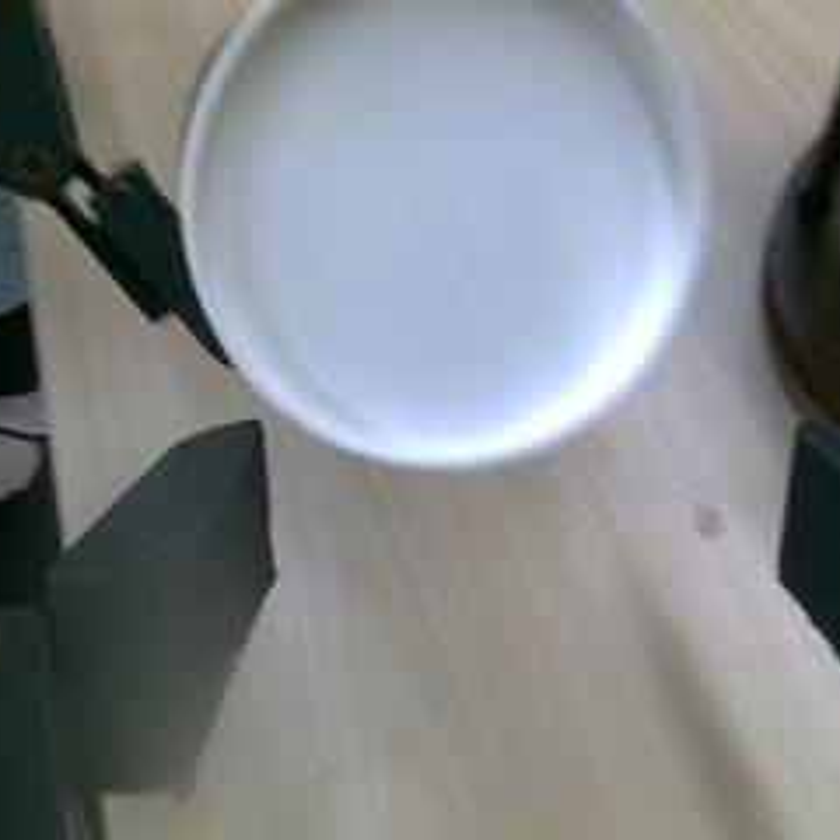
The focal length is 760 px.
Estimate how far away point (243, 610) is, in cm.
8.4
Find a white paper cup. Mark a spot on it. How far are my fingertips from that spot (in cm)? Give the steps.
Where the fingertips would meet: at (520, 463), depth ≈ 11.2 cm
White paper cup: at (442, 187), depth ≈ 7.7 cm
Ahead = object depth - fingertip depth = 7.7 - 11.2 = -3.5 cm
Right of the fingertips ≈ -1.1 cm
Down from the fingertips ≈ -3.0 cm
Total distance = sqrt(ahead^2 + right^2 + down^2) = sqrt((-3.5)^2 + (-1.1)^2 + (-3.0)^2) = 4.7 cm
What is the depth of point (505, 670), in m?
0.164
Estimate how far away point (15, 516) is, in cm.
29.5
